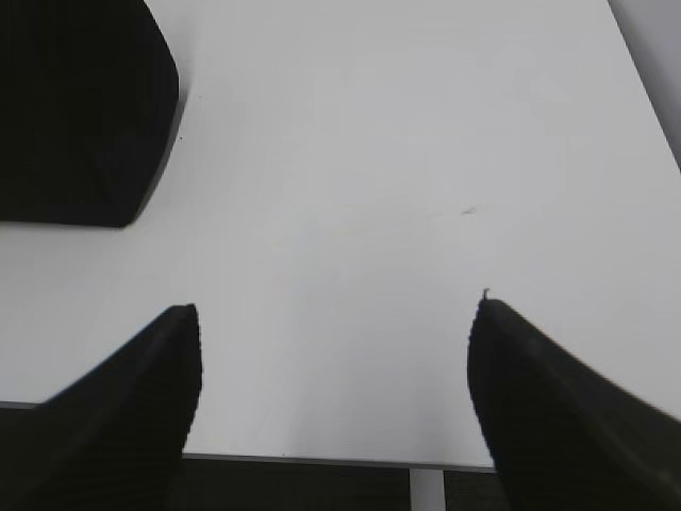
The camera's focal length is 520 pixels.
The range from the camera to pixel x=651, y=119 is 16.3 in.
From where the picture was taken, pixel x=605, y=383 is about 3.3 in away.
Measured from the camera, pixel x=66, y=197 is 13.2 in away.
By my estimate, pixel x=579, y=124 is 16.2 in from the camera.
Looking through the camera, pixel x=158, y=37 is about 15.4 in away.
A string stretched from pixel x=651, y=119 to pixel x=605, y=383 would measure 15.8 in.
